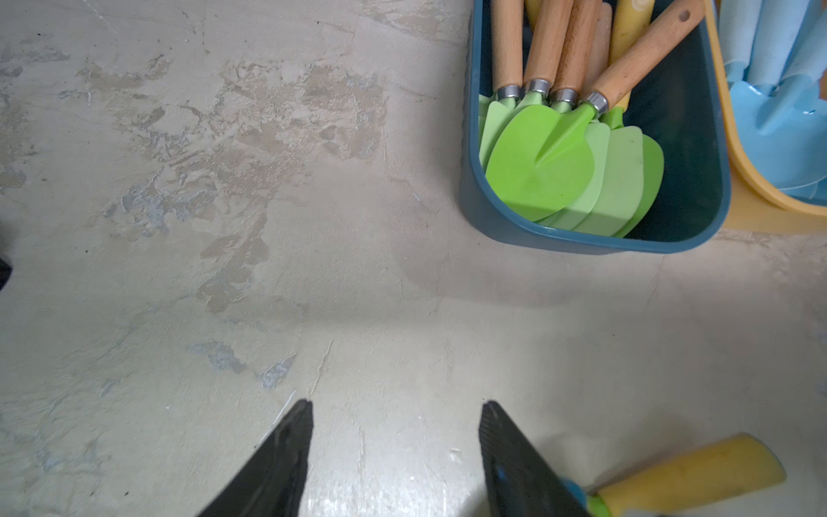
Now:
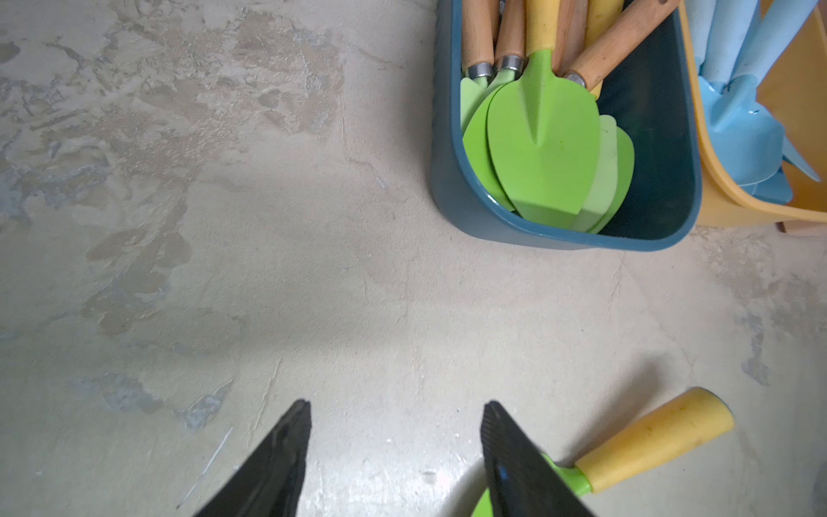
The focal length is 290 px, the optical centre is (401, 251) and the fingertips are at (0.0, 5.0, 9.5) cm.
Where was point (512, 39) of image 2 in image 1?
[539, 65]
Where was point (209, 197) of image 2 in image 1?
[283, 211]
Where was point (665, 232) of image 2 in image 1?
[691, 233]
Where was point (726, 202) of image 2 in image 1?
[769, 205]
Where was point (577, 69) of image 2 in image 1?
[599, 87]
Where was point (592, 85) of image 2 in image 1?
[615, 100]
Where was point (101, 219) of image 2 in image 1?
[210, 228]
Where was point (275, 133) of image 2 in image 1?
[331, 159]
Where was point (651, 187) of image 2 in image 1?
[683, 191]
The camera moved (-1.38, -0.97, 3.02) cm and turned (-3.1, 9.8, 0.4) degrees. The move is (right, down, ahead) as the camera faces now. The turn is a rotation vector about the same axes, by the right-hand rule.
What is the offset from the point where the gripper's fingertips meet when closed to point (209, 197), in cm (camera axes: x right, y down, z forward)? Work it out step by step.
Same point in image 1: (283, 211)
Lens distortion: small
Without the rotation = (283, 211) rotated by (3.1, -9.8, -0.4) degrees = (218, 191)
Parallax in x = 218 - 209 = 9 px, too small to triangulate
Depth: about 17.2 cm
Right of the camera: about -11.4 cm
Down from the camera: about -3.0 cm
Offset = (right, down, depth) - fingertips = (-11.4, -3.0, 17.2) - (0.0, 5.0, 9.5) = (-11.4, -8.0, 7.7) cm
Between the fingers? no
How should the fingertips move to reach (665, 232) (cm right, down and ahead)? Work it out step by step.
Same point in image 1: (691, 233)
Lens distortion: small
Without the rotation = (691, 233) rotated by (3.1, -9.8, -0.4) degrees = (606, 219)
Parallax in x = 606 - 665 = -59 px
Pixels from centre = 606 - 401 = 205 px
Depth = (focal length * move right - pixels from centre * move ahead) / parallax = (290 * (-1.38) - 205 * 3.02) / (-59) = (-400.2 - 619.1) / (-59) = -1019.3 / (-59) = 17.3 cm
Right of the camera = (x - centre x) * depth / focal length = (665 - 401) * 17.3 / 290 = 15.7 cm
Down from the camera = (y - centre y) * depth / focal length = (232 - 251) * 17.3 / 290 = -1.1 cm
Offset = (right, down, depth) - fingertips = (15.7, -1.1, 17.3) - (0.0, 5.0, 9.5) = (15.7, -6.1, 7.8) cm
Between the fingers? no
